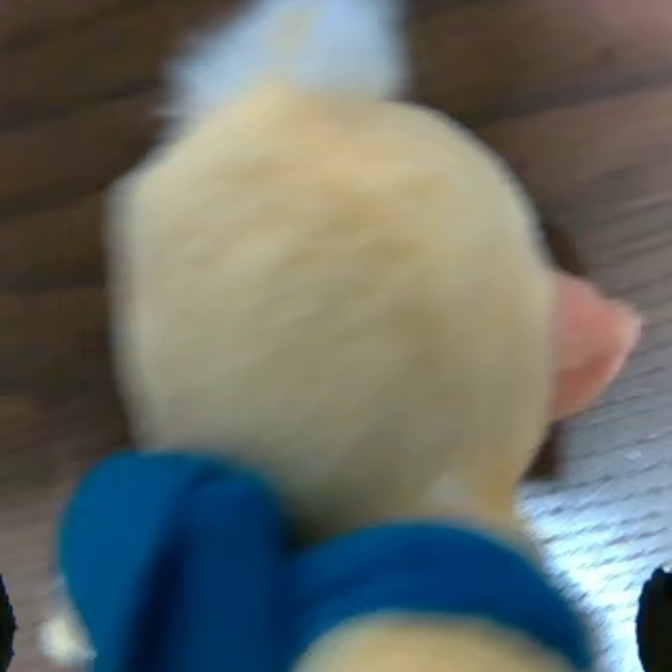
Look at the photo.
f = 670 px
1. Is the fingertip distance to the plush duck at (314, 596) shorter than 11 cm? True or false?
true
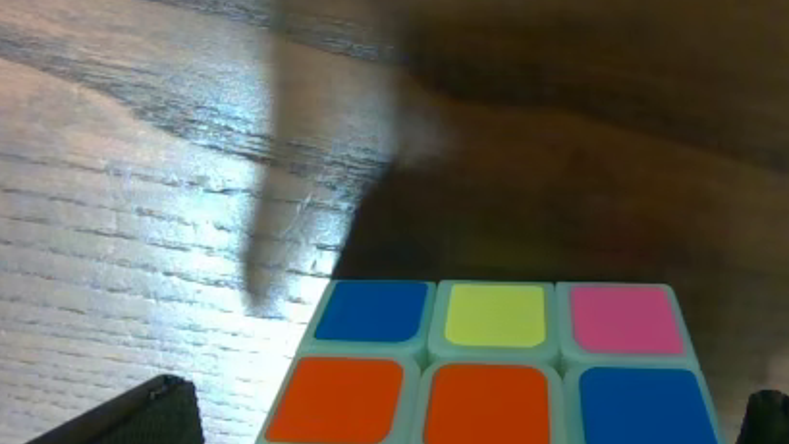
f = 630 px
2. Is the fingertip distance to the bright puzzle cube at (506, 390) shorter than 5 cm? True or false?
true
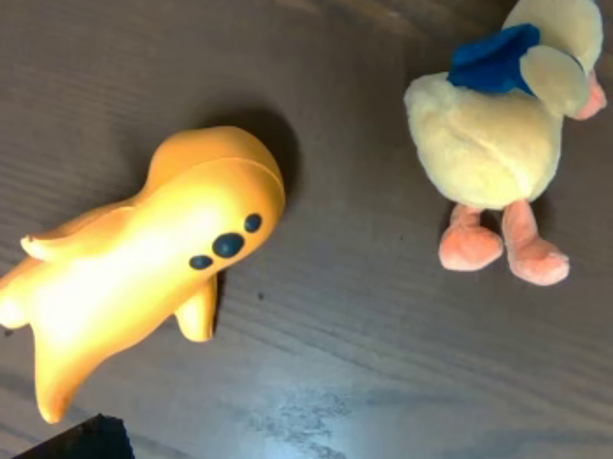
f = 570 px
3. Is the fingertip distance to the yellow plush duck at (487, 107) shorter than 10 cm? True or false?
false
